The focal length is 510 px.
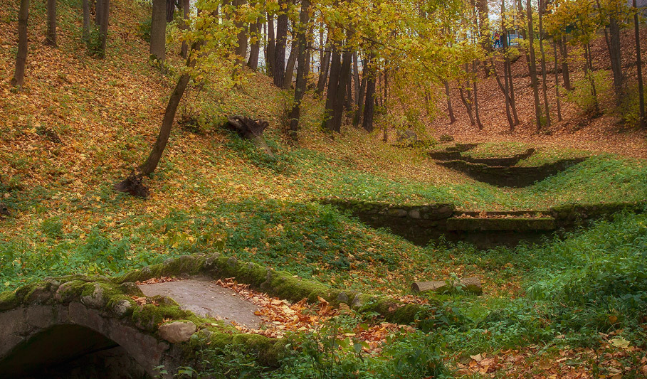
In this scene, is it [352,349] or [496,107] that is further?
[496,107]

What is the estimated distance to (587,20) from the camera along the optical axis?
1979 cm

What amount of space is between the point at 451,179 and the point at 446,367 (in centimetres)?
1616

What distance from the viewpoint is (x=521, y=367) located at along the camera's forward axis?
465 cm

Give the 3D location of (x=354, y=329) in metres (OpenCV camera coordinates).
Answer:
(0.32, 1.50, 5.49)

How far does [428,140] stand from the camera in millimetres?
15759

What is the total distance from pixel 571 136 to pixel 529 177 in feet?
16.8

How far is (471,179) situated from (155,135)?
1359 centimetres

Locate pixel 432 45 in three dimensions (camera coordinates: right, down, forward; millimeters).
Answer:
(2308, -3112, 11201)

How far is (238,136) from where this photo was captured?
50.8ft

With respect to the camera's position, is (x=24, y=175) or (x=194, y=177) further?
(x=194, y=177)

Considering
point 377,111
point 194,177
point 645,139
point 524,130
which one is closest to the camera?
point 194,177

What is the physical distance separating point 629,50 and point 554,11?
9.15 m

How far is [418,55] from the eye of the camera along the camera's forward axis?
11.3m

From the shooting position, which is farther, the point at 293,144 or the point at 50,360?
the point at 293,144

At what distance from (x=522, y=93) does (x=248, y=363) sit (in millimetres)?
32054

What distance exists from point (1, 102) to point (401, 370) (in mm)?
11530

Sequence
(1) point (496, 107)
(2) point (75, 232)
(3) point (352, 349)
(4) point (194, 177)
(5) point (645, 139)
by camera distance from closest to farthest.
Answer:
(3) point (352, 349)
(2) point (75, 232)
(4) point (194, 177)
(5) point (645, 139)
(1) point (496, 107)

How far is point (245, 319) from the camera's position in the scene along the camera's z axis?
19.3 feet

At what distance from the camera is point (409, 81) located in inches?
520

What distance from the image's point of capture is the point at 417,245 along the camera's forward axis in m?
11.9

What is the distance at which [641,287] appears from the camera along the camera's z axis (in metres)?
5.68

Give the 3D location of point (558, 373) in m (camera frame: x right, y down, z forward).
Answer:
(1.96, 1.55, 4.47)
